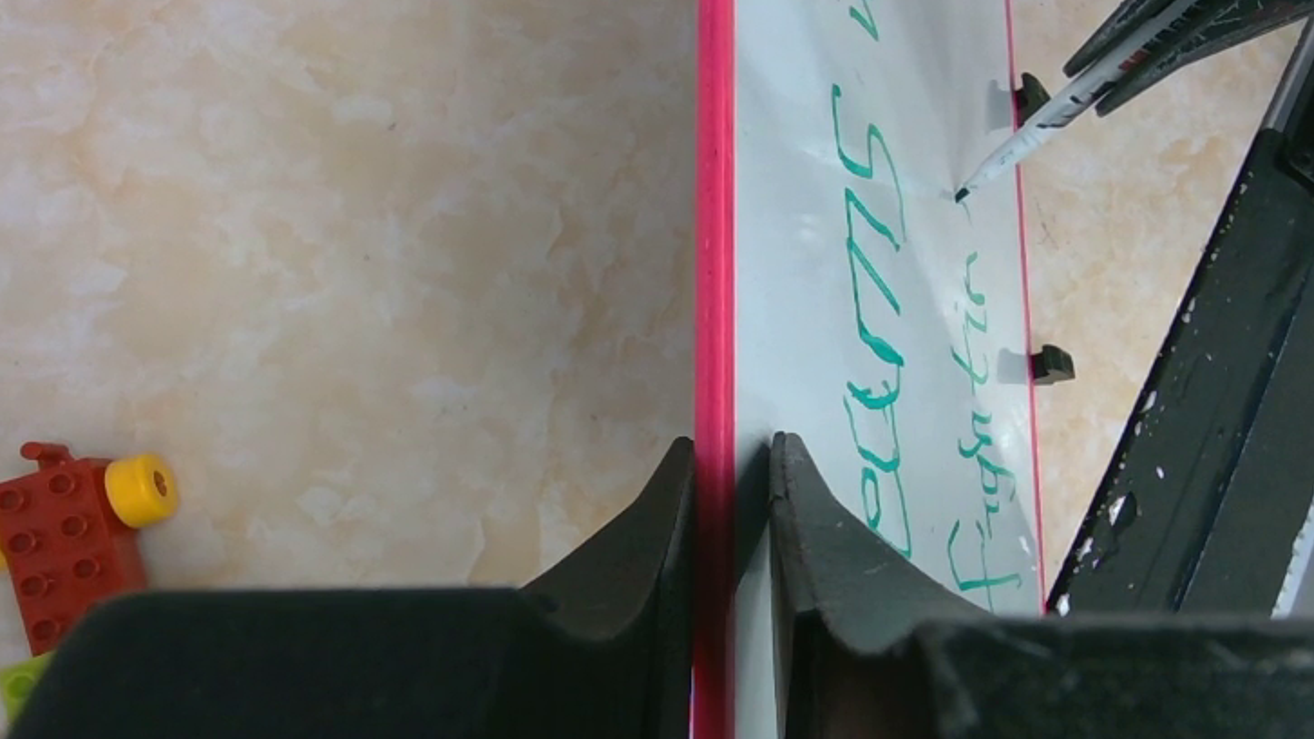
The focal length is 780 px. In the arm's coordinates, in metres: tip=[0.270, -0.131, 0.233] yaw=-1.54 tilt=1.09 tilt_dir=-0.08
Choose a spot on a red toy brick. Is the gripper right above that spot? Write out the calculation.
Red toy brick: at (66, 538)
Going straight down, the gripper lands at: (737, 454)
Offset right in the picture ≈ -0.209 m
Offset up in the picture ≈ -0.019 m
Picture right, in the arm's axes = (cos(yaw), sin(yaw)) = (cos(-1.54), sin(-1.54)) = (0.031, -1.000)
Picture up, in the arm's axes = (-sin(yaw), cos(yaw)) = (1.000, 0.031)
Move = offset right × picture right + offset up × picture up = -0.209 × (0.031, -1.000) + (-0.019) × (1.000, 0.031) = (-0.025, 0.208) m
Goal = tip + move = (0.270, -0.131) + (-0.025, 0.208) = (0.245, 0.077) m
Length of the move = √((-0.025)² + 0.208²) = 0.209 m
Lined up (within 0.02 m)? 0.209 ≥ 0.02, so no
